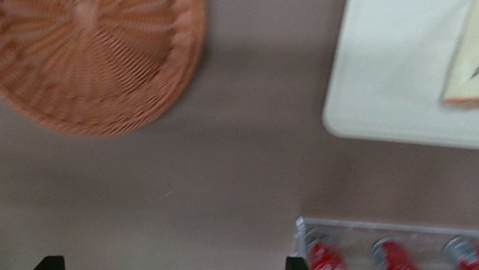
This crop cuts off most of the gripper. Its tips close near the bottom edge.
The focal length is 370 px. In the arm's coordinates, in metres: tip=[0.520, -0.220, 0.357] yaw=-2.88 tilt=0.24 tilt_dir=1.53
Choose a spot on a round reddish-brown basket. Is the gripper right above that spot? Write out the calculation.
Round reddish-brown basket: pixel (79, 2)
Going straight down, the gripper lands at: (214, 77)
Gap right in the image ≈ -0.166 m
Gap up in the image ≈ 0.096 m
Image right, in the arm's axes = (cos(yaw), sin(yaw)) = (cos(-2.88), sin(-2.88)) = (-0.966, -0.259)
Image up, in the arm's axes = (-sin(yaw), cos(yaw)) = (0.259, -0.966)
Move = gap right × image right + gap up × image up = -0.166 × (-0.966, -0.259) + 0.096 × (0.259, -0.966) = (0.185, -0.050) m
New position = tip + move = (0.520, -0.220) + (0.185, -0.050) = (0.705, -0.270) m
Distance to move = √(0.185² + (-0.050)²) = 0.192 m
Lined up (within 0.02 m)? 0.192 ≥ 0.02, so no
